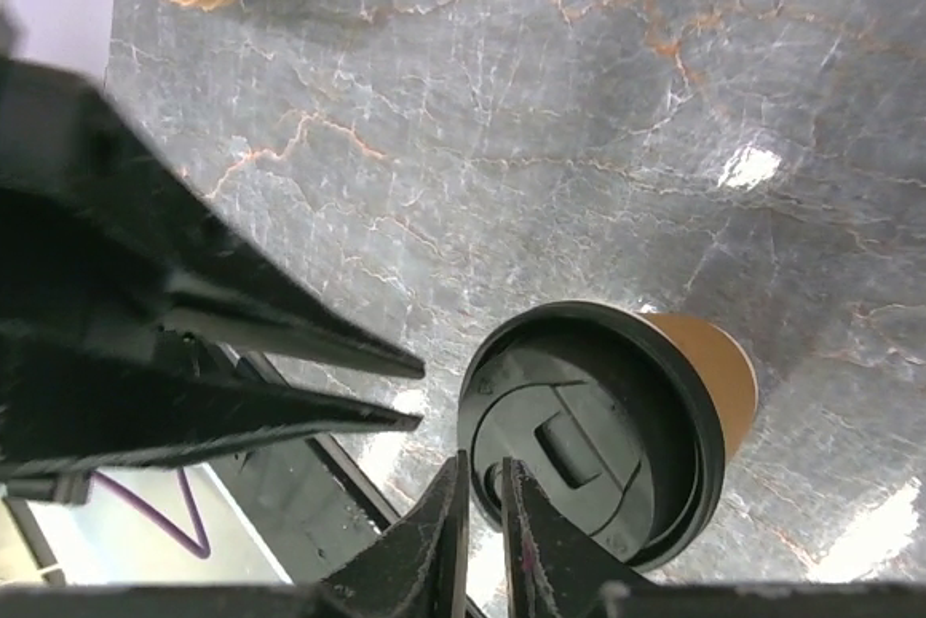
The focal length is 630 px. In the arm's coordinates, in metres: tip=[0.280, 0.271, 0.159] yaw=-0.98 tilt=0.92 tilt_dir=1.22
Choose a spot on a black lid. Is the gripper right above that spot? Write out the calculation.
Black lid: at (580, 392)
Going straight down, the gripper lands at: (563, 440)
Offset right in the picture ≈ 0.006 m
Offset up in the picture ≈ 0.015 m
Picture right, in the arm's axes = (cos(yaw), sin(yaw)) = (cos(-0.98), sin(-0.98)) = (0.557, -0.830)
Picture up, in the arm's axes = (-sin(yaw), cos(yaw)) = (0.830, 0.557)
Move = offset right × picture right + offset up × picture up = 0.006 × (0.557, -0.830) + 0.015 × (0.830, 0.557) = (0.016, 0.003) m
New position = tip + move = (0.280, 0.271) + (0.016, 0.003) = (0.296, 0.274) m
Distance to move = √(0.016² + 0.003²) = 0.016 m
Lined up (within 0.02 m)? 0.016 < 0.02, so yes
